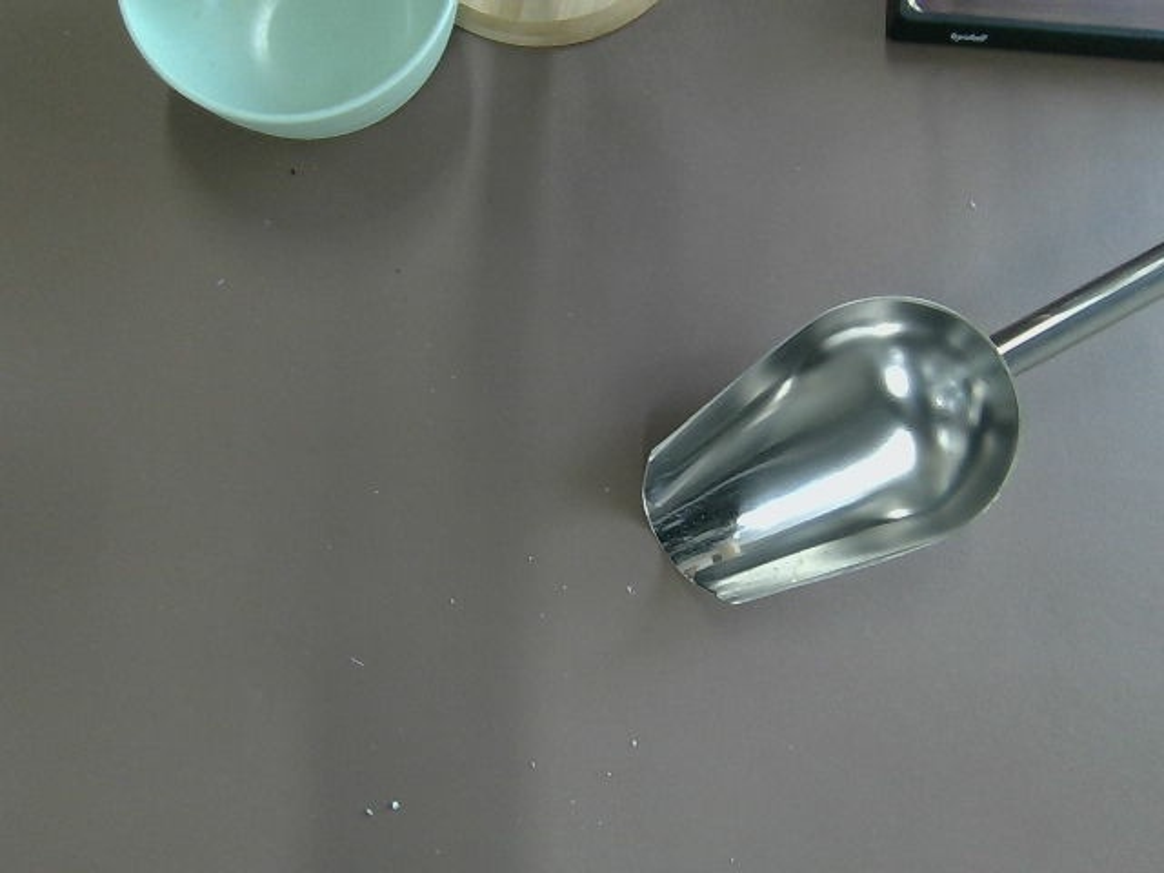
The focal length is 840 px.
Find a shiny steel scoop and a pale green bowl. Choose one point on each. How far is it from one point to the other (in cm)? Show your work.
Shiny steel scoop: at (837, 446), depth ≈ 33.3 cm
Pale green bowl: at (293, 55), depth ≈ 37.3 cm
Gap in the image plane ≈ 28.7 cm
Depth gap = 37.3 - 33.3 = 4.0 cm
Total distance = sqrt(gap in the image plane^2 + depth gap^2) = sqrt(28.7^2 + 4.0^2) = 29.0 cm
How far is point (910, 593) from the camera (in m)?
0.355
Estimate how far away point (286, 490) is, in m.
0.362
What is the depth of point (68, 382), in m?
0.366
